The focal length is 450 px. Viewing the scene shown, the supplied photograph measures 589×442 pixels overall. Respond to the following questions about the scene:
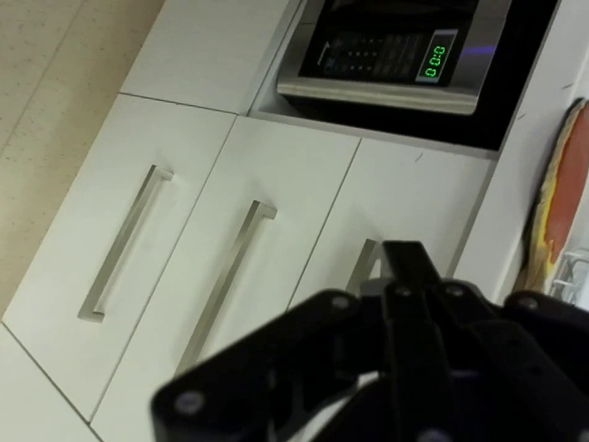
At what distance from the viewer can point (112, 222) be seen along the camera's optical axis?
2.465 ft

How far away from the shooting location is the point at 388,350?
0.09 metres

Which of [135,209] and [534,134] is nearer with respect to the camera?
[534,134]

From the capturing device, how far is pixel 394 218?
1.501 ft

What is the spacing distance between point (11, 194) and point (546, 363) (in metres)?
0.96

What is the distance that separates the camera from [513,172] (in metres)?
0.37

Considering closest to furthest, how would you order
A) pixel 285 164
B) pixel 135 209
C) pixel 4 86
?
pixel 285 164, pixel 135 209, pixel 4 86

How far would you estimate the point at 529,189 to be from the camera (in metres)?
0.36

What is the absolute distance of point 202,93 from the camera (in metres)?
0.72

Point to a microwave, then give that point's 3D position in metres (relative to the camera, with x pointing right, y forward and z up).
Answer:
[384,92], at (0.107, 0.532, 0.153)

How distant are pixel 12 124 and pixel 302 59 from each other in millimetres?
556

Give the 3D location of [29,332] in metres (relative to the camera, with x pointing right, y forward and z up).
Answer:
(-0.452, 0.795, -0.191)

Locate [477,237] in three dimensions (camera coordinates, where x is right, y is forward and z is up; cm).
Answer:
(15.3, 37.0, -1.4)

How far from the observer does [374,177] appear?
0.49 meters

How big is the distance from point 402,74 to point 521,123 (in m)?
0.18

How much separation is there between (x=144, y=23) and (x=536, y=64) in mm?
819

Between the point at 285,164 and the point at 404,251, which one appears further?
the point at 285,164

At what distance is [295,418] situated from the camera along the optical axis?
0.345 feet
